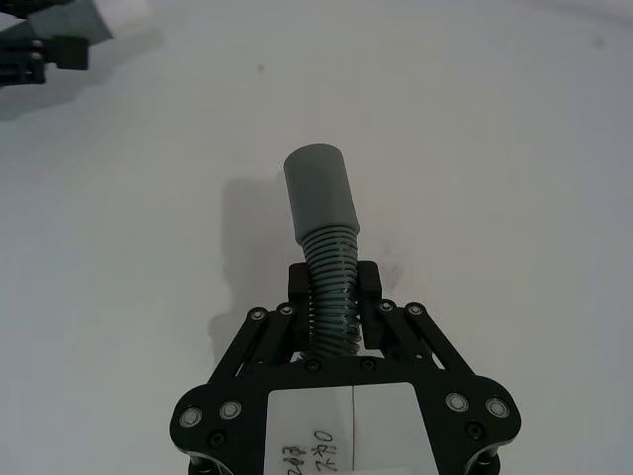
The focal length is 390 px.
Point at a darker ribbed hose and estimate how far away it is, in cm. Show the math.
Position in the image: (333, 272)
Edges: (304, 253), (357, 246)
Size in pixels = √((357 − 304)² + (253 − 246)²) = 53 px
Physical size ≈ 2.2 cm
Depth = focal length × physical size / size in pixels = 390 × 2.2 / 53 = 16.2 cm
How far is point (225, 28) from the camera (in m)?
0.22
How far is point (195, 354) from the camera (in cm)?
16.3
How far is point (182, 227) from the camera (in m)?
0.18
